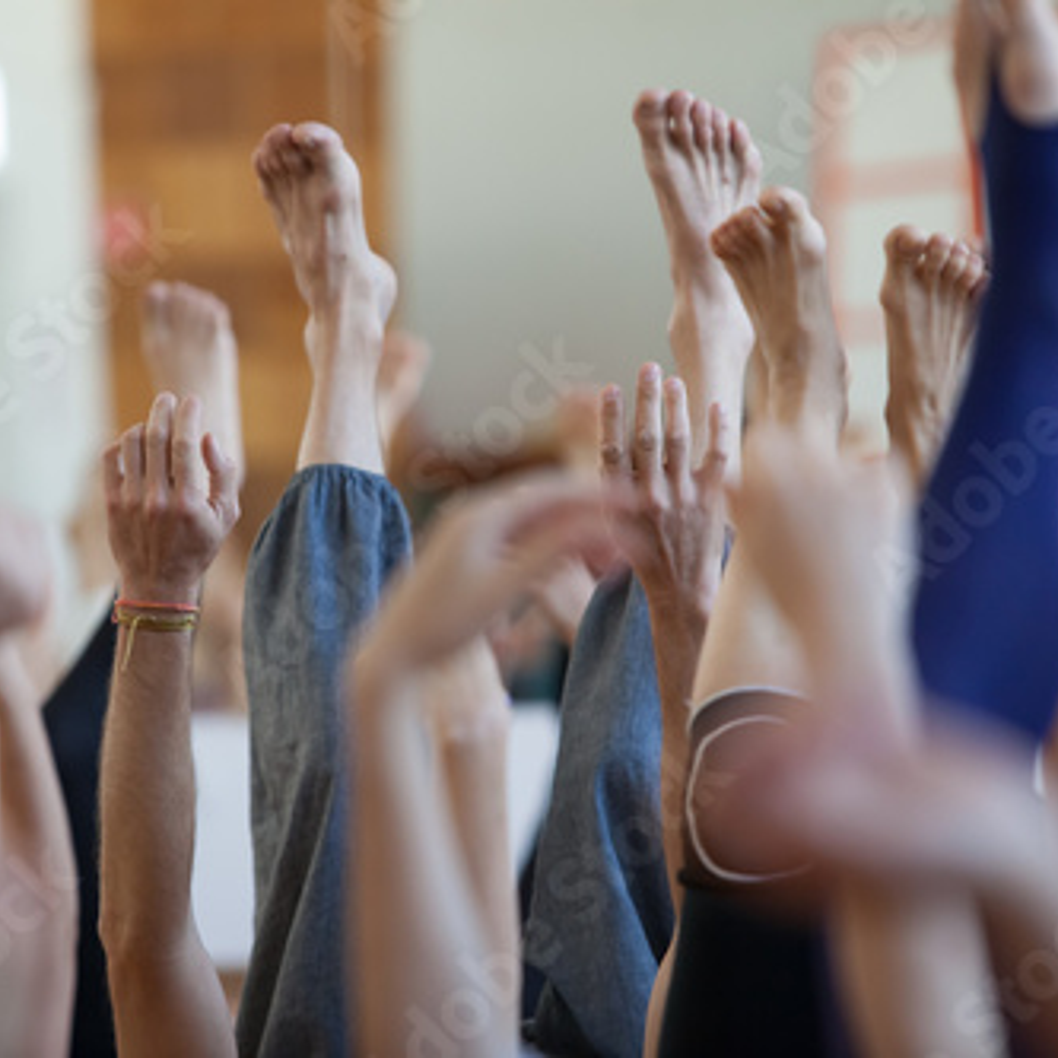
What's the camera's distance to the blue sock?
174 centimeters
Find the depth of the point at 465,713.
218 centimeters
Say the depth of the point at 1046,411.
176 centimeters
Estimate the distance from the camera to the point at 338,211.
226 centimeters
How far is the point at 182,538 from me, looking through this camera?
198 centimeters
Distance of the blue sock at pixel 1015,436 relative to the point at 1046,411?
4 centimeters
